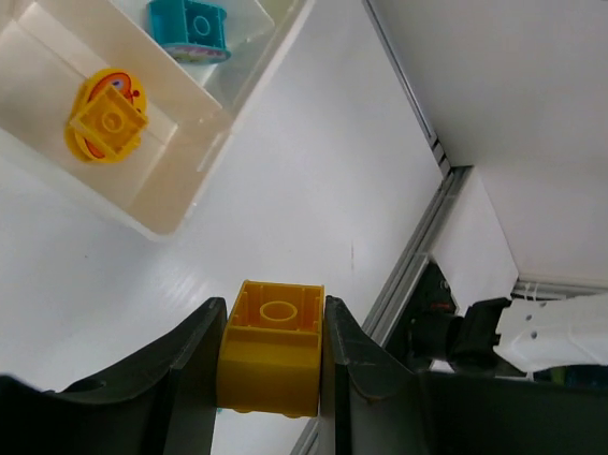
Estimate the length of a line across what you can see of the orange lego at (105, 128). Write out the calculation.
Real size ≈ 6.4 cm
Opposite edges: (94, 162), (124, 71)
Size in the image = √((124 - 94)² + (162 - 71)²) = 96 px
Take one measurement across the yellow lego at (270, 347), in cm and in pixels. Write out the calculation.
Real size ≈ 4.5 cm
Opposite edges: (266, 411), (275, 283)
Size in the image = √((275 - 266)² + (411 - 283)²) = 128 px
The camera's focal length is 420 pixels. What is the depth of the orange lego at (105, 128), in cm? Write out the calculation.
Depth = focal length × real size / size in the image = 420 × 6.4 / 96 = 28.0 cm
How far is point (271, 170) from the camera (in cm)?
41.3
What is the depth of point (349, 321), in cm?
12.7
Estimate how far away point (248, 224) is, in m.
0.399
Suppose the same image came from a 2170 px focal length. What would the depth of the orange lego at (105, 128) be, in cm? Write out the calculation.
Depth = focal length × real size / size in the image = 2170 × 6.4 / 96 = 144.7 cm
